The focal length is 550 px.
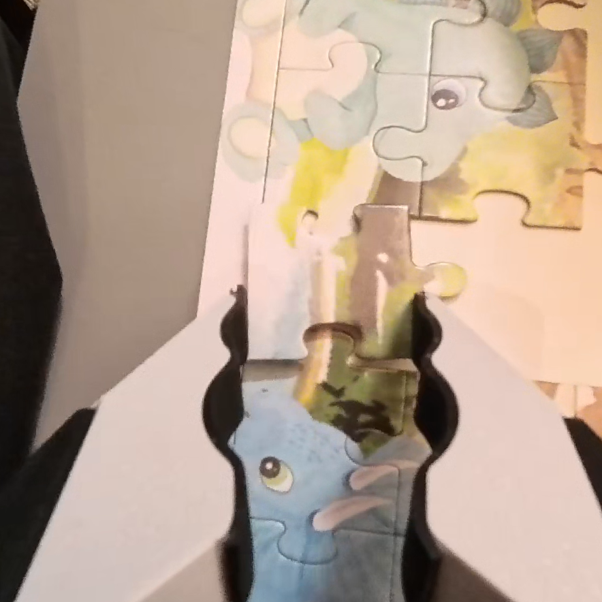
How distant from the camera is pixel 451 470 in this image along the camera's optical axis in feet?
0.256

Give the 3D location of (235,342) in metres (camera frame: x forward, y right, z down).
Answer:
(0.120, -0.013, 0.010)

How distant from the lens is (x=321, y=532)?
146 millimetres

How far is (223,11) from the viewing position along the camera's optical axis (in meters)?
0.186

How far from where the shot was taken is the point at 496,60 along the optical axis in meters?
0.173

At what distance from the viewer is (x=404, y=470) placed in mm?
148

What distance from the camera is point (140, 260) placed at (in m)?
0.170

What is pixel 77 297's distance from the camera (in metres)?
0.169

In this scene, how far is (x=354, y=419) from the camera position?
152 mm

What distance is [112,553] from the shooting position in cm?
6.8
